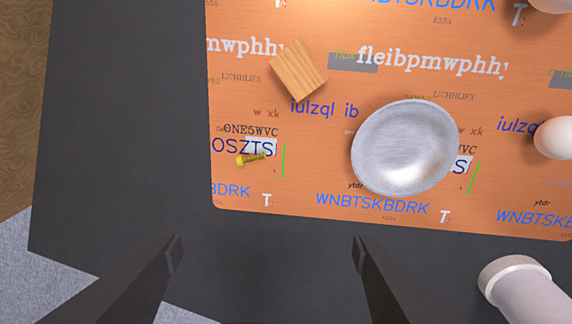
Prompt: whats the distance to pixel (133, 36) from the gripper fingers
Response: About 30.1 centimeters.

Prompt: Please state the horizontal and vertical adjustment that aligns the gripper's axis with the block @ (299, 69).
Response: Shift it 2.3 centimeters to the right and 7.3 centimeters up.

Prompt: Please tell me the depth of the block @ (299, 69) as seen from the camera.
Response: Roughly 28.3 centimeters from the viewpoint.

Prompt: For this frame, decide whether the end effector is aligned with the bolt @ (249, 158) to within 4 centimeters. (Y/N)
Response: N.

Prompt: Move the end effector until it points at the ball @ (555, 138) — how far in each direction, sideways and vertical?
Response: 29.9 centimeters to the right and 0.6 centimeters up, roughly.

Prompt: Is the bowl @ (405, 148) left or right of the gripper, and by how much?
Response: Should be 15.9 centimeters to the right.

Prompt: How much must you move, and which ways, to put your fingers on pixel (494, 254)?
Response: That's 31.9 centimeters to the right, 18.8 centimeters down and 19.9 centimeters forward.

